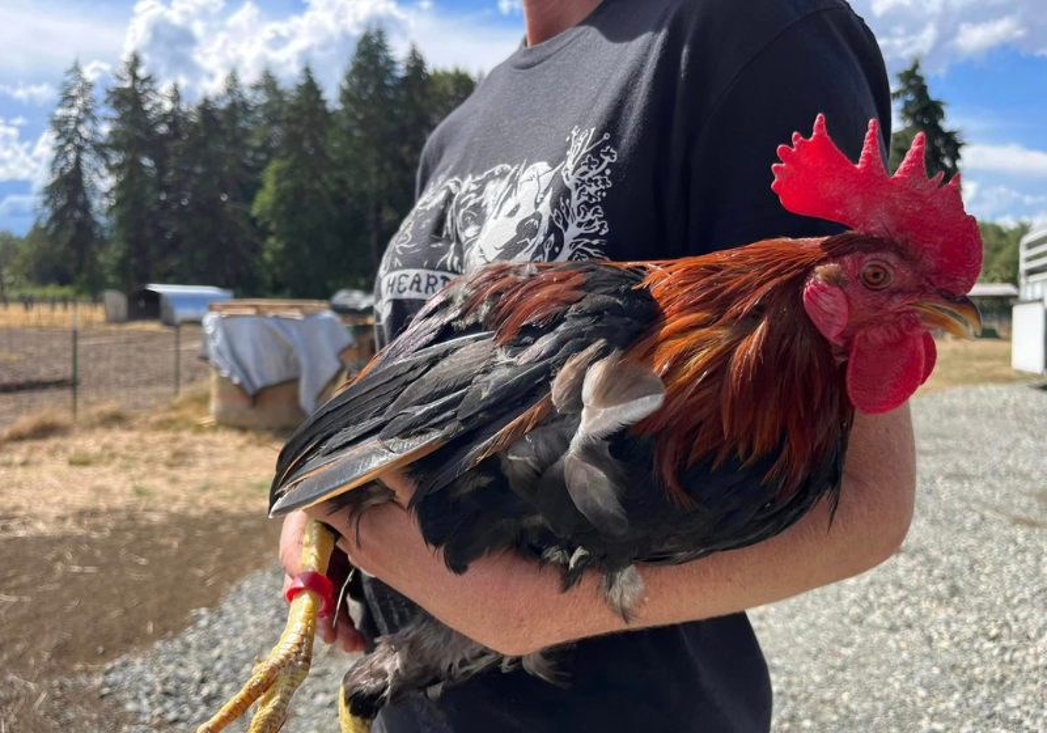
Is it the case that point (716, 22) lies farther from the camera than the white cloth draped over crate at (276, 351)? No.
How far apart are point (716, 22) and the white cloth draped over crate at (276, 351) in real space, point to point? The vector from point (716, 22) to the white cloth draped over crate at (276, 351) has a length of 417.9 cm.
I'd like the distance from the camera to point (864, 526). The camera sees point (864, 526) at a depth of 64.2 cm.
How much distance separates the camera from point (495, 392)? In camera coordinates, point (495, 392) has a depth of 65.4 cm.
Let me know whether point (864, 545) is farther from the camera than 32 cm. Yes.
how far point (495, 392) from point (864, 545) Measured in 3D, the distance from point (495, 392) to point (864, 545) is 30.0 cm.
